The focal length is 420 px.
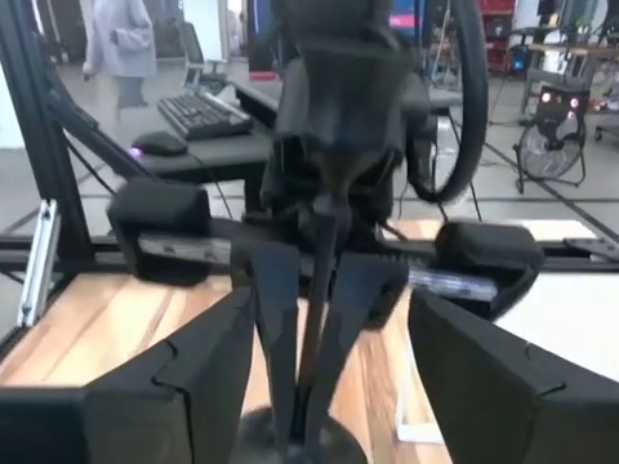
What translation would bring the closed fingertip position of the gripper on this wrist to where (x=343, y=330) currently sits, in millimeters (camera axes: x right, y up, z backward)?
(6, -17, -46)

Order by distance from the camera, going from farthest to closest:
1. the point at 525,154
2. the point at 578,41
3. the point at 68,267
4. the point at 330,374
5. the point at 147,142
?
the point at 578,41 → the point at 525,154 → the point at 147,142 → the point at 68,267 → the point at 330,374

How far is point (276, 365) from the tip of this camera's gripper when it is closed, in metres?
0.05

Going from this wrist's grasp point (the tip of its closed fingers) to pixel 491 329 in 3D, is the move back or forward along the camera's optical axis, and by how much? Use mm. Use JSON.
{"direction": "back", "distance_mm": 30}

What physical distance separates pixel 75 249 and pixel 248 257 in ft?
1.57

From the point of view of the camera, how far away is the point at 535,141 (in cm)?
334.8

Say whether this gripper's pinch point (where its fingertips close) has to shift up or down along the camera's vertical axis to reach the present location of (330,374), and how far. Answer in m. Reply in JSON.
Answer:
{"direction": "down", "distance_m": 0.031}

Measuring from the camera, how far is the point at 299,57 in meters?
0.15

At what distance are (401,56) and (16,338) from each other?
49.7 cm

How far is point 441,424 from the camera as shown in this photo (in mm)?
87

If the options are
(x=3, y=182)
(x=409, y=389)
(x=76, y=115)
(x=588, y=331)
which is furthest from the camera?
(x=3, y=182)

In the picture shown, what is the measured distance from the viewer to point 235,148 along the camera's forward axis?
0.86 m

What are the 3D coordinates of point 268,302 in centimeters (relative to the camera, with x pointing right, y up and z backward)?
(-1.5, -2.6, -15.6)

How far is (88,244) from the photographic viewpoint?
1.830 ft

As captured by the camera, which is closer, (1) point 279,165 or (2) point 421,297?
(2) point 421,297

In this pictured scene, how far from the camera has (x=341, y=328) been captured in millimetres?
155

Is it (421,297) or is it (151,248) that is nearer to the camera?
(421,297)

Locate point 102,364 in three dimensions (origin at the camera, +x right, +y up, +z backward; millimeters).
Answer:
(-209, -133, -412)

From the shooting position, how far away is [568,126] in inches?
130.42

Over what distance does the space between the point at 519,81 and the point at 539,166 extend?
2.42 metres

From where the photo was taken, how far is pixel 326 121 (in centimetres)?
14.5

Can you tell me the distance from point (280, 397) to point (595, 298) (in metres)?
0.22

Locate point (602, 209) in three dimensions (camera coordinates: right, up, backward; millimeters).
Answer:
(1954, 150, -2847)

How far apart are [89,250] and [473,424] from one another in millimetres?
588

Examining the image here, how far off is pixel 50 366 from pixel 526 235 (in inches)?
17.34

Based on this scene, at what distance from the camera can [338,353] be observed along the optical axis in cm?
15.2

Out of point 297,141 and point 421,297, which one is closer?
point 421,297
